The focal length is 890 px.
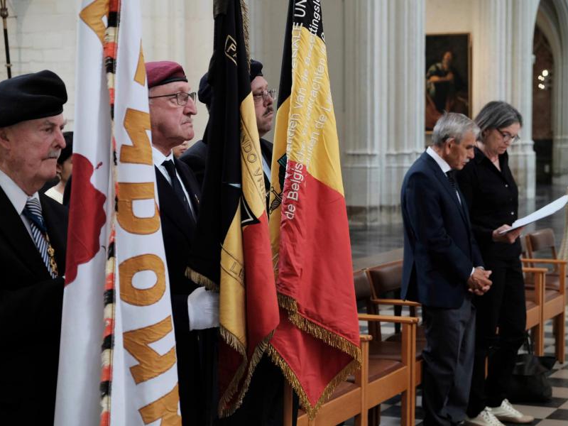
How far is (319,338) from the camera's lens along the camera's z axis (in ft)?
9.33

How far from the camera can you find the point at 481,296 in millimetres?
5218

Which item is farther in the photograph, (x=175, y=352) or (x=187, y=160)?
(x=187, y=160)

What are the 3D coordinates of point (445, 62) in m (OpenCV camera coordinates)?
(4.56, -4.26, 25.14)

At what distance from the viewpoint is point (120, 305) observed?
2.16m

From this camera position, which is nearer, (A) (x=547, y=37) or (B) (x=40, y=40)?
(B) (x=40, y=40)

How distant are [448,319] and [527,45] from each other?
21433 millimetres

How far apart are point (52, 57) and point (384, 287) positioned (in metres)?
5.21

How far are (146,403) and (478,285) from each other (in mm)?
3048

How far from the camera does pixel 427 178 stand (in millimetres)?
4864

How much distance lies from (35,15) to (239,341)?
7597mm

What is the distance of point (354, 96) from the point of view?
17.4m

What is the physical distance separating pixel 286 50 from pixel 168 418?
1.34 meters

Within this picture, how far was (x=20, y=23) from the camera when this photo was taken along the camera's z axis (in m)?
9.39

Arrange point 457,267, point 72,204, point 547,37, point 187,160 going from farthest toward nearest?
point 547,37
point 457,267
point 187,160
point 72,204

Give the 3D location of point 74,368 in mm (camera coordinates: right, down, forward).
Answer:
(-485, 360, 2078)

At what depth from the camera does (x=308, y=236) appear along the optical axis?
286 centimetres

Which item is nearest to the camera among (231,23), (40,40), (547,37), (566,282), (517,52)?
(231,23)

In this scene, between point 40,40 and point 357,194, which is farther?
point 357,194

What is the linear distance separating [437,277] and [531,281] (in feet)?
9.49

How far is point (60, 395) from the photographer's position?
81.8 inches

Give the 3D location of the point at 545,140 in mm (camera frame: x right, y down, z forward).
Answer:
(9697, -2698, 32955)

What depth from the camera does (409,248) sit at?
5.05m
